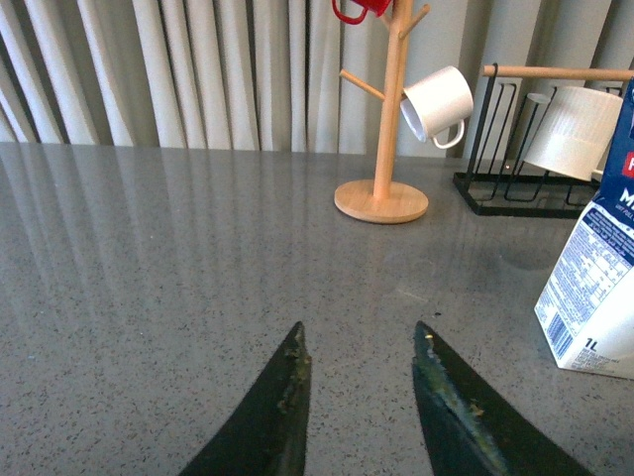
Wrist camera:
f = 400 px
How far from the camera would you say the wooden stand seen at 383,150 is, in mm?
495 mm

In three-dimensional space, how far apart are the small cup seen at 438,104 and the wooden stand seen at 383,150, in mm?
82 mm

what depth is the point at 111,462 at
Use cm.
22.0 cm

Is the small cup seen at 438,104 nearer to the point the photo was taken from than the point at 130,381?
No

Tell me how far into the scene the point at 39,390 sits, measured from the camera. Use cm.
25.9 cm

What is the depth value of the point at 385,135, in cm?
48.4 cm

